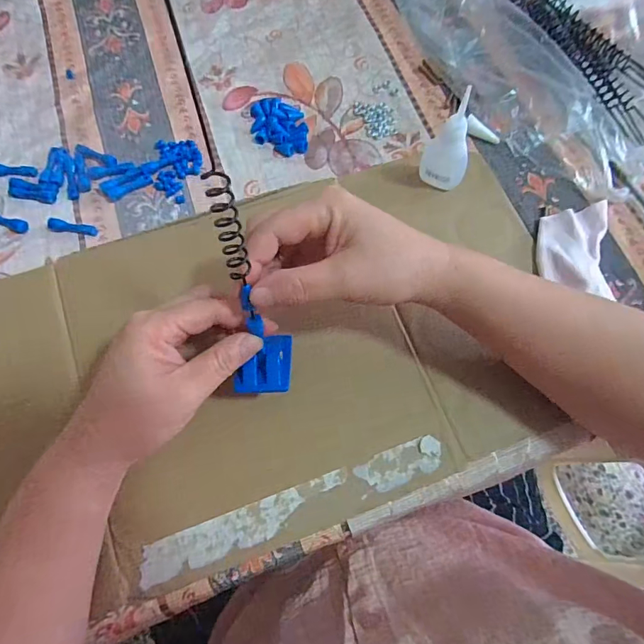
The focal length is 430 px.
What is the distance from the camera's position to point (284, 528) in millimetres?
275

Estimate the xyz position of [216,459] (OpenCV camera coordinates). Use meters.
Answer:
(-0.083, 0.108, 0.337)

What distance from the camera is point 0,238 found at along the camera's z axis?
350 millimetres

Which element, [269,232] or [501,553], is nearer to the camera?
[269,232]

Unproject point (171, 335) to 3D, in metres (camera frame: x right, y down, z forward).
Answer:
(-0.083, 0.008, 0.239)

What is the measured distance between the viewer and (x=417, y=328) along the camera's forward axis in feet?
1.044

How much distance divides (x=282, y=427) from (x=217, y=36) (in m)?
0.389

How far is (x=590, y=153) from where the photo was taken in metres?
0.355

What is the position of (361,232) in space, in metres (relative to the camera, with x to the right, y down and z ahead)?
(0.021, -0.048, 0.229)

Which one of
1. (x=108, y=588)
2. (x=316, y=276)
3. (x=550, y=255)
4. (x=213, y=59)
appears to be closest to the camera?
(x=316, y=276)

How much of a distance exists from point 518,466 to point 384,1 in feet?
1.526

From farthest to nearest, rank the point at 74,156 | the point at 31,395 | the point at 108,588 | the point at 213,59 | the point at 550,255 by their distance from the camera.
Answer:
the point at 213,59, the point at 74,156, the point at 550,255, the point at 31,395, the point at 108,588

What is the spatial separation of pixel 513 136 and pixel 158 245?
0.310 metres

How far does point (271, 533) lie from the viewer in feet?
0.898

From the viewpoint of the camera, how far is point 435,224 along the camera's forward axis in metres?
0.354

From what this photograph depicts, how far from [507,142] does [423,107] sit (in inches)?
3.25

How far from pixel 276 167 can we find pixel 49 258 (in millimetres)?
199

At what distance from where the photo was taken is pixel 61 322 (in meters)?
0.319

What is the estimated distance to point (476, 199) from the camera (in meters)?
0.357

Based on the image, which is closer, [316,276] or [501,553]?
[316,276]

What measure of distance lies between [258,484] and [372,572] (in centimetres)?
10.7

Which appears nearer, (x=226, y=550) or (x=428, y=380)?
(x=226, y=550)

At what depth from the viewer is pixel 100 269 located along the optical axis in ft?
1.089
